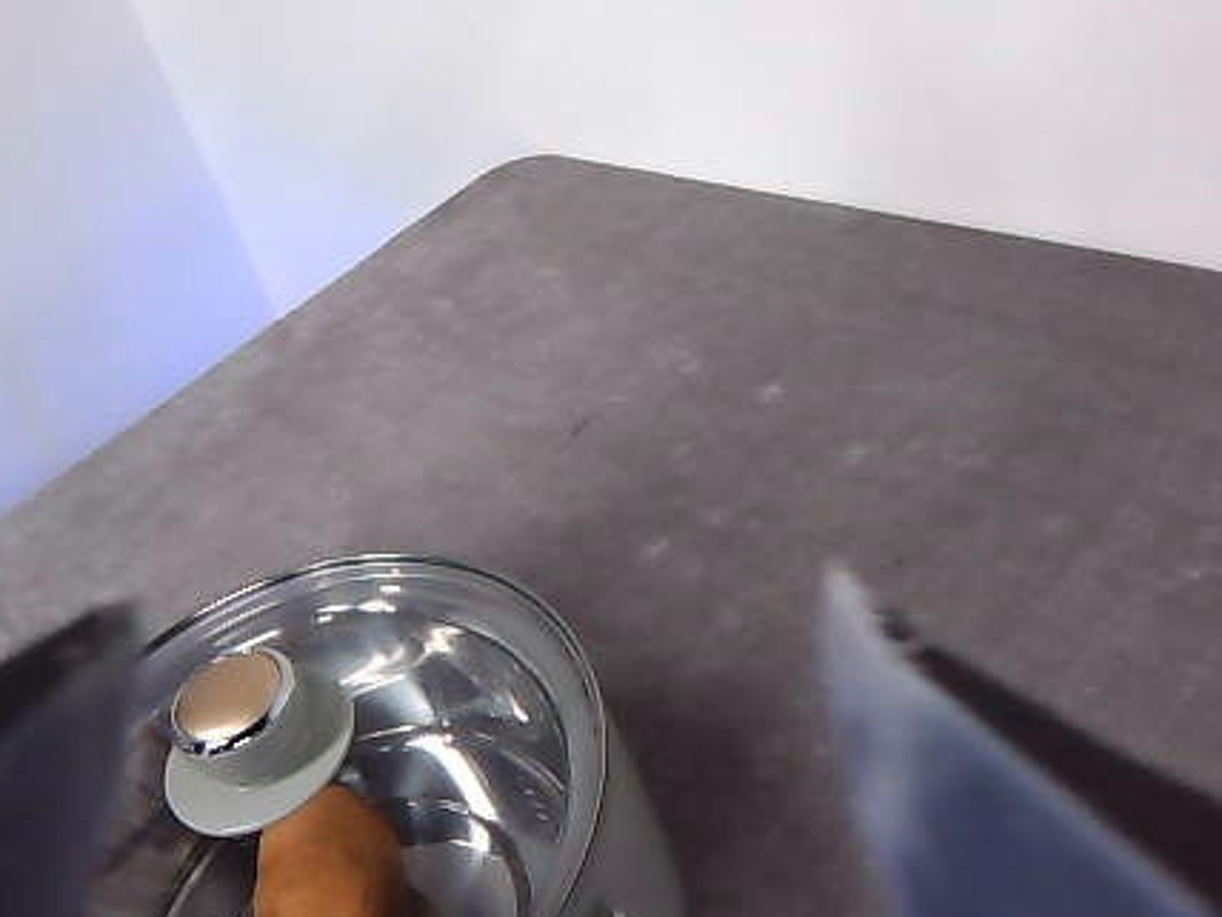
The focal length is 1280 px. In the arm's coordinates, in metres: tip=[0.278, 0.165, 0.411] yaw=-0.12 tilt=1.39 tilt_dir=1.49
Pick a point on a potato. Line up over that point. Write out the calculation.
Potato: at (332, 907)
Going straight down, the gripper lands: below the image
Offset right in the image ≈ -0.122 m
Offset up in the image ≈ 0.194 m
Image right, in the arm's axes = (cos(yaw), sin(yaw)) = (cos(-0.12), sin(-0.12)) = (0.993, -0.120)
Image up, in the arm's axes = (-sin(yaw), cos(yaw)) = (0.120, 0.993)
Move = offset right × image right + offset up × image up = -0.122 × (0.993, -0.120) + 0.194 × (0.120, 0.993) = (-0.098, 0.207) m
Target = tip + move = (0.278, 0.165) + (-0.098, 0.207) = (0.180, 0.372) m
Distance to move = √((-0.098)² + 0.207²) = 0.229 m
Lined up before the move (within 0.02 m)? 0.229 ≥ 0.02, so no
